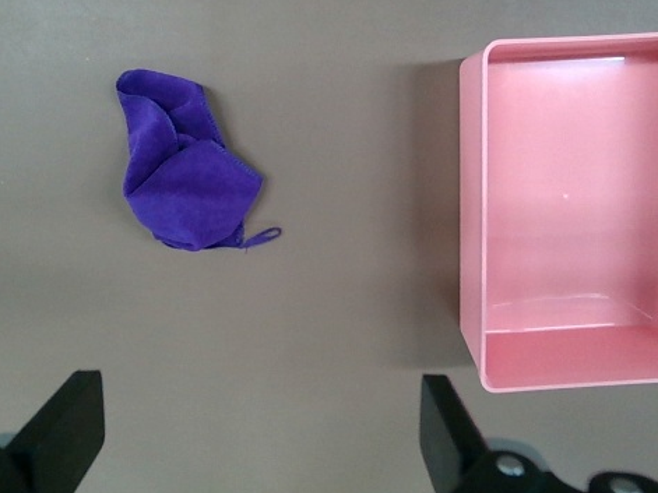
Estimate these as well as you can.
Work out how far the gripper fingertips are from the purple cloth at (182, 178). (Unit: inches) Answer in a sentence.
Measured from the fingertips, the purple cloth at (182, 178) is 14.8in away.

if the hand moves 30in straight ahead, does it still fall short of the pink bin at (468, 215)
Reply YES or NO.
NO

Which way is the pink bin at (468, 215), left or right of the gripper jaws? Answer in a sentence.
With the gripper as reference, the pink bin at (468, 215) sits to the right.

